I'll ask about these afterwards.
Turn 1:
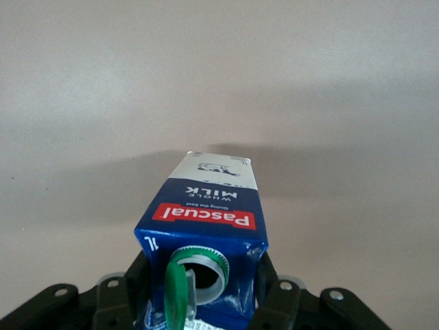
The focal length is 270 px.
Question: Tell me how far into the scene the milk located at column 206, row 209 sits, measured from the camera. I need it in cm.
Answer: 16.0 cm

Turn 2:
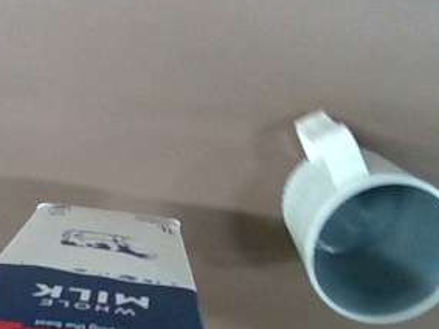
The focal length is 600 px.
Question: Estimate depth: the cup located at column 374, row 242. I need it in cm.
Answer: 42.3 cm

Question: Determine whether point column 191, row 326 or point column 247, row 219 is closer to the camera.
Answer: point column 191, row 326

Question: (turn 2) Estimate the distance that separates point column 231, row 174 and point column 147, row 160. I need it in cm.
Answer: 5.7 cm

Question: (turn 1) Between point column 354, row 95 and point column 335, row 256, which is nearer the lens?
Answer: point column 354, row 95

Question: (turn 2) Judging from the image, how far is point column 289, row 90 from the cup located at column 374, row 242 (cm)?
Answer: 11.7 cm

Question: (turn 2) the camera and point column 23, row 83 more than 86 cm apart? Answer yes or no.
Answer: no

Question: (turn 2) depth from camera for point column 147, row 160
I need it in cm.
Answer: 41.0 cm

